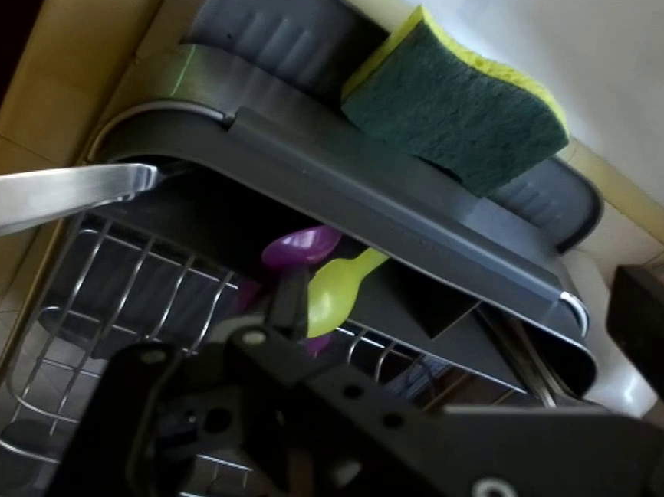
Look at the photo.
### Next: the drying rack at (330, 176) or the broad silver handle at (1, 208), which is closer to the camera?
the broad silver handle

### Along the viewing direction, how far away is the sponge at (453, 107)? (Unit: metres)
0.31 m

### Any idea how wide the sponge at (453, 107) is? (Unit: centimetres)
7 cm

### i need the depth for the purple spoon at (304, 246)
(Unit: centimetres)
25 cm

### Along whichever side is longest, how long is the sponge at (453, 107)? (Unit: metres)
0.12 m

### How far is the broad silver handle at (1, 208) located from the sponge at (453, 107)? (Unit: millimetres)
220 mm

